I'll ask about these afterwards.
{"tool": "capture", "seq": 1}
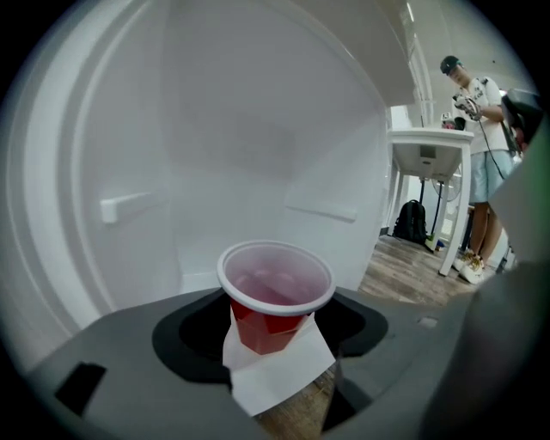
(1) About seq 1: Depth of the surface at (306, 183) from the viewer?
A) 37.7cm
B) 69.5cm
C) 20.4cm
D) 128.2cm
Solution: C)
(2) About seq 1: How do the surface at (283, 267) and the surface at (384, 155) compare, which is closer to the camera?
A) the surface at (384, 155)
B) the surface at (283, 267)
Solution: B)
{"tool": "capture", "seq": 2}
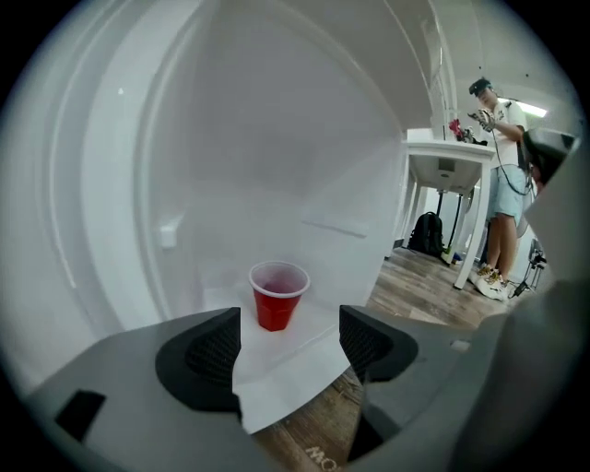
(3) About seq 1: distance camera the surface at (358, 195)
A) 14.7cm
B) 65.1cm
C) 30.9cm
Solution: A)
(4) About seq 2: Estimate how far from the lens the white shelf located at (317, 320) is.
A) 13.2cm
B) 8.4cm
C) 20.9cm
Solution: C)
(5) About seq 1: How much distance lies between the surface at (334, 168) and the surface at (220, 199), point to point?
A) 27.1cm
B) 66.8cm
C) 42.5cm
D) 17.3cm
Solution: D)
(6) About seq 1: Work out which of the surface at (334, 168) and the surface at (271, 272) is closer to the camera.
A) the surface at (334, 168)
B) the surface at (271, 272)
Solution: B)
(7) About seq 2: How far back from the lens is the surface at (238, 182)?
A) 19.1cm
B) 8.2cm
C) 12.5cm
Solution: A)
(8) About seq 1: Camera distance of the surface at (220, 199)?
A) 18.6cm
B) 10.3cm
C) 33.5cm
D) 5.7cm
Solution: A)
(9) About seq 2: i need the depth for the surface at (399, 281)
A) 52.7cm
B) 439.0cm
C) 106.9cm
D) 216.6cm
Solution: A)
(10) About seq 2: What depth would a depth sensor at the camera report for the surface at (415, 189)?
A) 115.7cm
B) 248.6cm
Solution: A)
